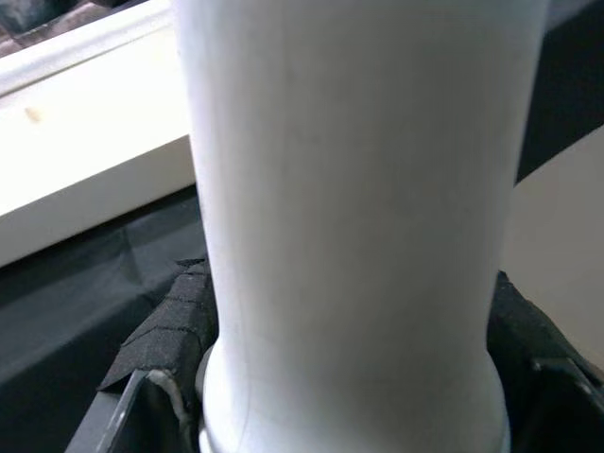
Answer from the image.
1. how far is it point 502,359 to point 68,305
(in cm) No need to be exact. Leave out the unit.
22
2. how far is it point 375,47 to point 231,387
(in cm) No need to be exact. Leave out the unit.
5
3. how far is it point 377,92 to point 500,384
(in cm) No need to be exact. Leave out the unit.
6
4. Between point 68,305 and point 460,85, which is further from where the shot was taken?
point 68,305
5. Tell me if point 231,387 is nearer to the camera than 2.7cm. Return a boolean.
False
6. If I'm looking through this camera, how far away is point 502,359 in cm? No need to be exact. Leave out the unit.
7
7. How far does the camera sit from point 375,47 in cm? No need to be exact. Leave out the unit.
4
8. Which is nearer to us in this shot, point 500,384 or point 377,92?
point 377,92
